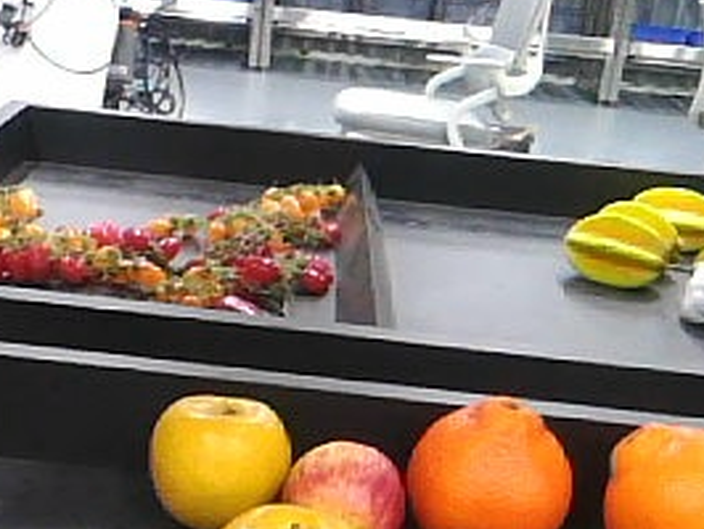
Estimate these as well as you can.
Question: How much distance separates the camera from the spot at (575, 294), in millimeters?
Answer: 1308 millimeters.

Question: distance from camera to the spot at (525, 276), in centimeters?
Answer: 135.3 centimeters.

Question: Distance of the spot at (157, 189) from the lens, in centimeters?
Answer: 151.3 centimeters.

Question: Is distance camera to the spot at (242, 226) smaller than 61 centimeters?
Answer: No.

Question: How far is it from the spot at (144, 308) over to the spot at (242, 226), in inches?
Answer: 15.4 inches.

